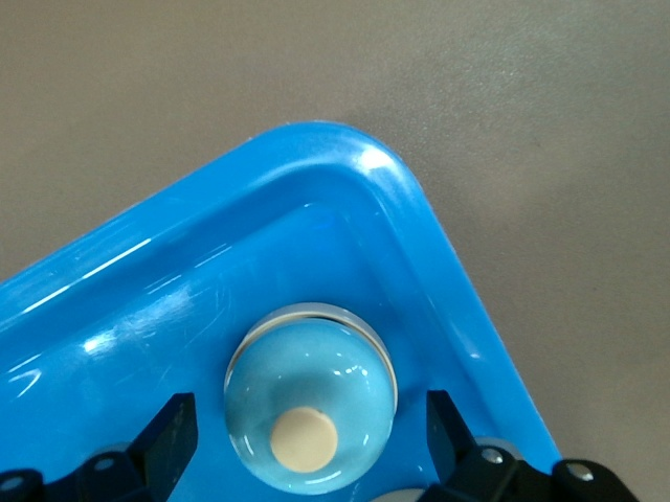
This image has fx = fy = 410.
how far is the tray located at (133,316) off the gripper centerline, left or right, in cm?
My estimate is 6.9 cm left.

